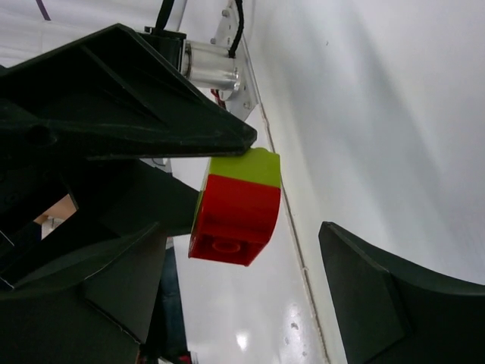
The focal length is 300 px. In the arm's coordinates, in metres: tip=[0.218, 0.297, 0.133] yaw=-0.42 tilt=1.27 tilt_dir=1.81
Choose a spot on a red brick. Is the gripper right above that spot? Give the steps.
Red brick: pixel (231, 216)
Where the gripper would land: (421, 213)
Gap right in the image ≈ 0.022 m (as if seen from straight overhead; perspective puts the point's pixel left of the landing spot)
Gap up in the image ≈ 0.010 m
Image right, in the arm's axes = (cos(yaw), sin(yaw)) = (cos(-0.42), sin(-0.42)) = (0.913, -0.408)
Image up, in the arm's axes = (-sin(yaw), cos(yaw)) = (0.408, 0.913)
Move = gap right × image right + gap up × image up = 0.022 × (0.913, -0.408) + 0.010 × (0.408, 0.913) = (0.024, 0.000) m
New position = tip + move = (0.218, 0.297) + (0.024, 0.000) = (0.242, 0.297) m
Distance to move = √(0.024² + 0.000²) = 0.024 m
Lined up (within 0.02 m)? 0.024 ≥ 0.02, so no
